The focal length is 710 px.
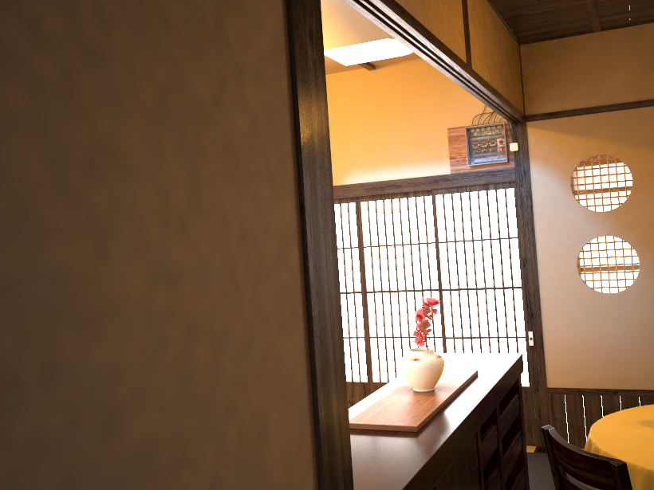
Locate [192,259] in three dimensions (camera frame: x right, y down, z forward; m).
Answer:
(-0.25, 0.03, 1.30)

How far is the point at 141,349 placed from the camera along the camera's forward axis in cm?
116

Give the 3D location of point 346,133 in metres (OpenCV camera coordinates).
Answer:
(0.16, -0.94, 5.93)

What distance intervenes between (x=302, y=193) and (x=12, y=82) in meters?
0.86

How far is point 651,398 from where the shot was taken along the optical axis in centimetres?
505

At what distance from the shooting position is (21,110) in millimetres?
951

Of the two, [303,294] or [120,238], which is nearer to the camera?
[120,238]

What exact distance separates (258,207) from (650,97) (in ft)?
14.2

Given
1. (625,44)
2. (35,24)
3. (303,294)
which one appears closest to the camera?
(35,24)

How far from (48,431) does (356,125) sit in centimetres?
512

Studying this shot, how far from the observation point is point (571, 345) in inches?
207

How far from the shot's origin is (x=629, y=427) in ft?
10.9

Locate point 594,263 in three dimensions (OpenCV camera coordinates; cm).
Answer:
(578, 39, 1533)

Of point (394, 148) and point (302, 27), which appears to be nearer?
point (302, 27)

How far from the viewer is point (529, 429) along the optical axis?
17.8ft

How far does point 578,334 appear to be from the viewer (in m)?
5.24

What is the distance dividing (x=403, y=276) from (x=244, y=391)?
6513 millimetres

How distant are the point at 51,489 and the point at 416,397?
2070 mm

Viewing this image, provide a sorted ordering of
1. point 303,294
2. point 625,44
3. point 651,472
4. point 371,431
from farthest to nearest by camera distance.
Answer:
1. point 625,44
2. point 651,472
3. point 371,431
4. point 303,294

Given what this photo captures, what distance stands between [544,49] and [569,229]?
1.36 metres

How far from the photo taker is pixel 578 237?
521 centimetres

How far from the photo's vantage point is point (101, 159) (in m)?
1.09

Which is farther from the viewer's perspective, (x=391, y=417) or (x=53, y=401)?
(x=391, y=417)
